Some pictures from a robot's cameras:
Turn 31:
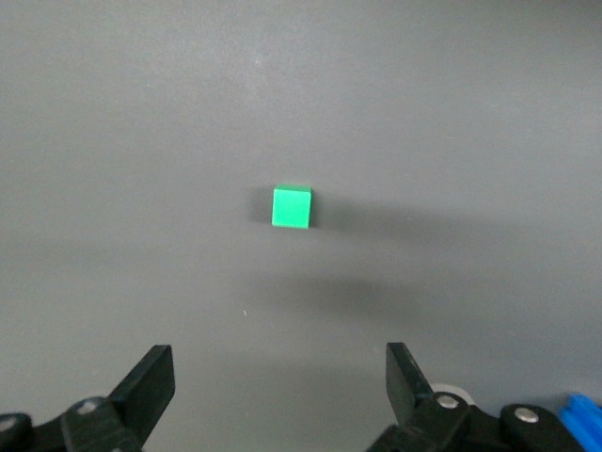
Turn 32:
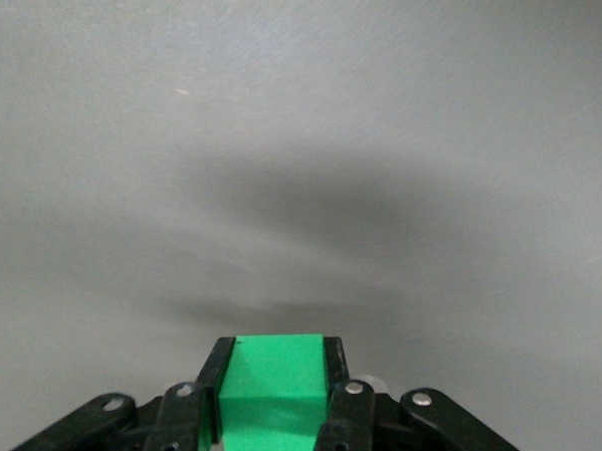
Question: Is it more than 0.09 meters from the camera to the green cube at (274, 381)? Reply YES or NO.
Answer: YES

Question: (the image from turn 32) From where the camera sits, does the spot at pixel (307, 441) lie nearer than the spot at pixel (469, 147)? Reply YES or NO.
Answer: YES

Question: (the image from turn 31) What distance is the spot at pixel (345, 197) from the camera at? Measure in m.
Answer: 0.378 meters

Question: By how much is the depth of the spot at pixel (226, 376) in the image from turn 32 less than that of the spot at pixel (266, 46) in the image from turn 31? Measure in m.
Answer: 0.208 meters

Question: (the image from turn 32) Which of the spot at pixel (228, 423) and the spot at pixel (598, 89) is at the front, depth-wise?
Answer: the spot at pixel (228, 423)

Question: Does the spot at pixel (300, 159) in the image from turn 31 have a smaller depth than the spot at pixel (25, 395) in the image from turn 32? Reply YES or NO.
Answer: NO

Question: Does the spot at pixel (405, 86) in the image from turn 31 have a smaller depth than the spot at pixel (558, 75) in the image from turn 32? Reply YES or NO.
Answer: NO

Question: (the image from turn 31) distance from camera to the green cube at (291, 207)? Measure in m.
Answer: 0.352 meters

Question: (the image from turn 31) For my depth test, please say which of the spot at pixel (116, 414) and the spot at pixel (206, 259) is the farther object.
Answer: the spot at pixel (206, 259)

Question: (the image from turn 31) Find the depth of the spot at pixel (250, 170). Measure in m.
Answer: 0.373 meters

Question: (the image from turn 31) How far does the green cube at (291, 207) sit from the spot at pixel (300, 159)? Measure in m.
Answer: 0.053 meters

